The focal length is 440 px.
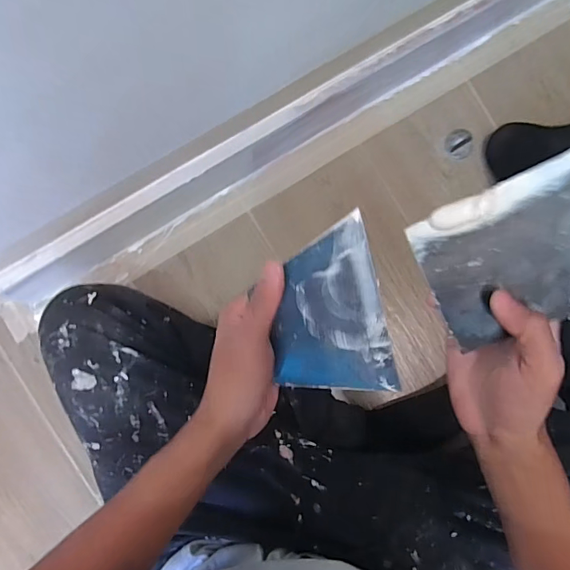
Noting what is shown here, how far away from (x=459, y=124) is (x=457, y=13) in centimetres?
13.9

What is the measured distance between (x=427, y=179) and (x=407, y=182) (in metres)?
0.032

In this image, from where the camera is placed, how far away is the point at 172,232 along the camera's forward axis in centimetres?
68.4

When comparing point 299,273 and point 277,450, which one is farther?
point 277,450

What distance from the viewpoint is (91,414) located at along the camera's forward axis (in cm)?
50.1

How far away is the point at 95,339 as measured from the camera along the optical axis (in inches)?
20.21

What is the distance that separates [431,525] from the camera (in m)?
0.447

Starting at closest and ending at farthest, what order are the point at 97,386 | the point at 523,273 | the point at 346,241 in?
the point at 523,273 → the point at 346,241 → the point at 97,386

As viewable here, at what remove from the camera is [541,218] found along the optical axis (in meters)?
0.280

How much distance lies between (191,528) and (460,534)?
296 mm

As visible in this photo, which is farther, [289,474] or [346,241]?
[289,474]

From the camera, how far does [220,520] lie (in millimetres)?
467

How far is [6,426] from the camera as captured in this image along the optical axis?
25.14 inches

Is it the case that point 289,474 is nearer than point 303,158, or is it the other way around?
point 289,474

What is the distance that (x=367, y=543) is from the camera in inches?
17.51

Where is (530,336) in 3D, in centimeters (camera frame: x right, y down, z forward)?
(15.5, 3.3, 26.5)

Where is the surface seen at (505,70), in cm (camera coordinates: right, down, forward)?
(34.3, -32.8, 70.6)

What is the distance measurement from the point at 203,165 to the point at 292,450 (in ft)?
1.268

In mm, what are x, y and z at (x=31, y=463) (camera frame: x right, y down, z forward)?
(-358, 256, 631)

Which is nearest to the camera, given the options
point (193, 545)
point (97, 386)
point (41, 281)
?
point (193, 545)

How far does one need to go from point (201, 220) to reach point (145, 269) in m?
0.109

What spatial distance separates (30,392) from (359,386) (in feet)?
1.703

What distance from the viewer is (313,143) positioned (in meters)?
0.689
